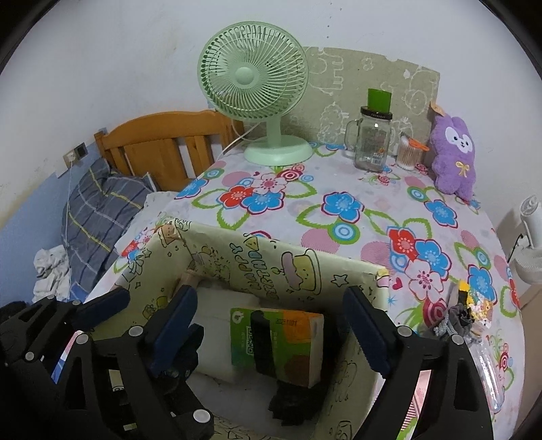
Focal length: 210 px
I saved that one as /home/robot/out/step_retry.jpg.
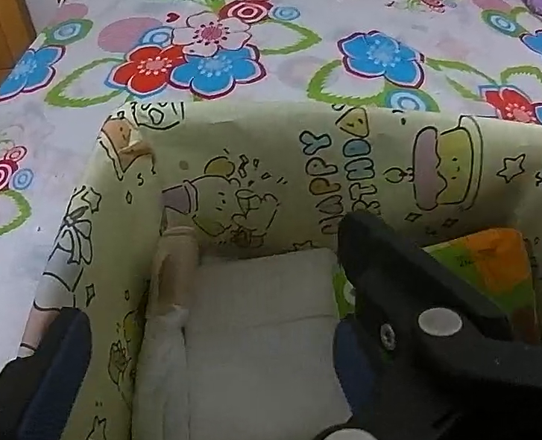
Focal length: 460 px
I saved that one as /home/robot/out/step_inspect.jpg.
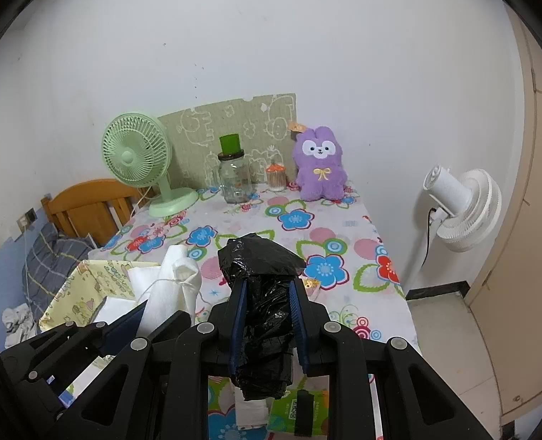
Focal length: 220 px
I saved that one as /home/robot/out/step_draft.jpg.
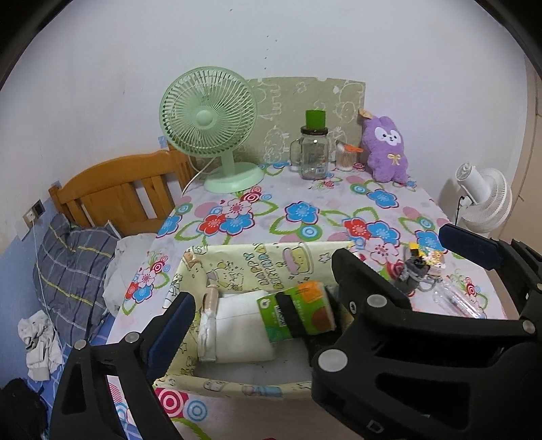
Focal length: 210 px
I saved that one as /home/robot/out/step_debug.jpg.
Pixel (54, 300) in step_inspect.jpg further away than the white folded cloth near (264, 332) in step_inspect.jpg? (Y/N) N
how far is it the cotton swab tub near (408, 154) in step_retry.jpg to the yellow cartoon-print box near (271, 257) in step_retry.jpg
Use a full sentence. A string stretched from the cotton swab tub near (408, 154) in step_retry.jpg to the yellow cartoon-print box near (271, 257) in step_retry.jpg would measure 18.2 inches.
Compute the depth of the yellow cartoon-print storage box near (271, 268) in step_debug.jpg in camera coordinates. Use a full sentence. From the lens, the yellow cartoon-print storage box near (271, 268) in step_debug.jpg is about 9.6 inches away.
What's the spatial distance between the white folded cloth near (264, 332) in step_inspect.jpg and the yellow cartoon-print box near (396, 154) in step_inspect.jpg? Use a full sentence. Measured point to point, the white folded cloth near (264, 332) in step_inspect.jpg and the yellow cartoon-print box near (396, 154) in step_inspect.jpg are 3.4 inches apart.
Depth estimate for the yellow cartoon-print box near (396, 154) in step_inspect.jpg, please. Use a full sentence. From where the picture was taken, the yellow cartoon-print box near (396, 154) in step_inspect.jpg is about 6.7 inches away.
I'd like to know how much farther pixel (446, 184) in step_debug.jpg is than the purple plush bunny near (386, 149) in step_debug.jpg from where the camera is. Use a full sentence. Behind the purple plush bunny near (386, 149) in step_debug.jpg, at a greater camera distance, sits pixel (446, 184) in step_debug.jpg, by 6.6 inches.
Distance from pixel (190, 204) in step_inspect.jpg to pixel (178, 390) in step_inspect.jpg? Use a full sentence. Measured point to point, pixel (178, 390) in step_inspect.jpg and pixel (190, 204) in step_inspect.jpg are 3.1 inches apart.
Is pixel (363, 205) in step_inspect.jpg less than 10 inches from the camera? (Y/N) Y
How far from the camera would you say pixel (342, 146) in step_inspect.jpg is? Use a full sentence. Seen from the camera, pixel (342, 146) in step_inspect.jpg lies at a depth of 6.6 inches.
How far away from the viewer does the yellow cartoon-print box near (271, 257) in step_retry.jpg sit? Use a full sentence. The range from the camera to the yellow cartoon-print box near (271, 257) in step_retry.jpg is 6.3 inches.
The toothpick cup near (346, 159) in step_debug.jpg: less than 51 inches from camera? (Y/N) Y
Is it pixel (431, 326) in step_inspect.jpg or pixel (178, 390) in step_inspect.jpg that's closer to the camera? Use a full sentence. Of pixel (178, 390) in step_inspect.jpg and pixel (431, 326) in step_inspect.jpg, the one nearer the lens is pixel (431, 326) in step_inspect.jpg.
